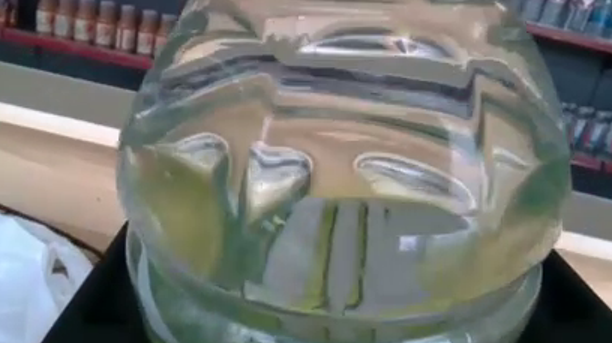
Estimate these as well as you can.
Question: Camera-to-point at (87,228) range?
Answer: about 0.57 m

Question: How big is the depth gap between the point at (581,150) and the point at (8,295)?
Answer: about 1.33 m

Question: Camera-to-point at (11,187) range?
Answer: about 0.56 m

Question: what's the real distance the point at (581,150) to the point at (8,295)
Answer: about 1.79 m

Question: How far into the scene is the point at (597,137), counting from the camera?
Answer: about 1.71 m

